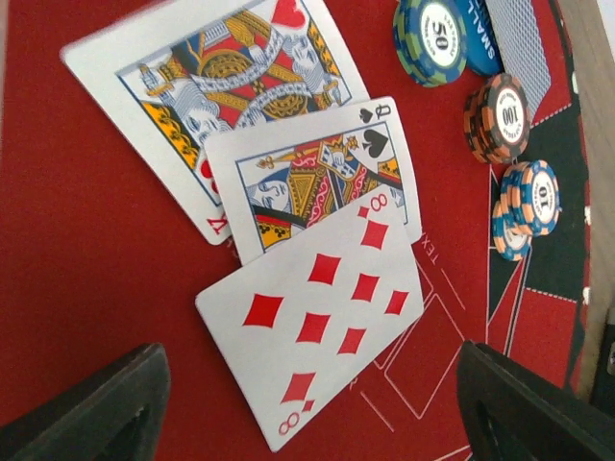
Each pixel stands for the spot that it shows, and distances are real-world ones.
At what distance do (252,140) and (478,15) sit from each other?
14.6cm

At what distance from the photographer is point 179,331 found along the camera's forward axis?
0.344ft

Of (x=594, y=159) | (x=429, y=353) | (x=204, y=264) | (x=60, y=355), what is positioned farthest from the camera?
(x=594, y=159)

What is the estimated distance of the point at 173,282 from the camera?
0.342 ft

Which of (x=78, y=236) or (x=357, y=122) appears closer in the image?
(x=78, y=236)

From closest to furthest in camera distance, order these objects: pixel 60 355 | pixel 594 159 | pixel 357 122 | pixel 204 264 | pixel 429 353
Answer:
pixel 60 355 → pixel 204 264 → pixel 357 122 → pixel 429 353 → pixel 594 159

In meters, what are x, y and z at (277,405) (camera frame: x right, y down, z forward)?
(-0.009, 0.057, 0.121)

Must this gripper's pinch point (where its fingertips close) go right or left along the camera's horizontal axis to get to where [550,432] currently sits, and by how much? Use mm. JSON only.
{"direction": "right", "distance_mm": 38}

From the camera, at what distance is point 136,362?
79mm

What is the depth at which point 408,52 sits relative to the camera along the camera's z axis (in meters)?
0.151

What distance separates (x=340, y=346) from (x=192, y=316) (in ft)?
0.184

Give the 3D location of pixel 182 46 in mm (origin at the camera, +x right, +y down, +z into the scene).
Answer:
(-35, -52, 104)

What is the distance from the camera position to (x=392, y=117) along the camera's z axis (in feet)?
0.501

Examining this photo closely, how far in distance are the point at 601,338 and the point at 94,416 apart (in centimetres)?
36.3

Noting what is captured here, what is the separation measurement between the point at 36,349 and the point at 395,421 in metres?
0.133

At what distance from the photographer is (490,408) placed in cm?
7.8

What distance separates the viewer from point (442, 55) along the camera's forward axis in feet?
0.518

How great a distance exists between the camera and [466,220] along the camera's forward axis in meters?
0.185

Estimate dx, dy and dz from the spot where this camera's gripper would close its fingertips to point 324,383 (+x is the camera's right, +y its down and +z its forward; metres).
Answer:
(0.005, 0.020, 0.037)

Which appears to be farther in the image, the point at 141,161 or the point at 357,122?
the point at 357,122

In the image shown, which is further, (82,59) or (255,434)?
(255,434)

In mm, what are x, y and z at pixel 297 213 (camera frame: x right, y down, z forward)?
(-3, -6, 125)

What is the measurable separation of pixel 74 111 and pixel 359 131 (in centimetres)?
9.3

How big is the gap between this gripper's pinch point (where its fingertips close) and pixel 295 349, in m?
0.030

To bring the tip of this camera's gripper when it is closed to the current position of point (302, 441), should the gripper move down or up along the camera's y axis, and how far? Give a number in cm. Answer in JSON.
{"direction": "down", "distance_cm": 3.9}

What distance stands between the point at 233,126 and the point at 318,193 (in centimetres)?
3.7

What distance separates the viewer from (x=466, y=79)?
0.607 ft
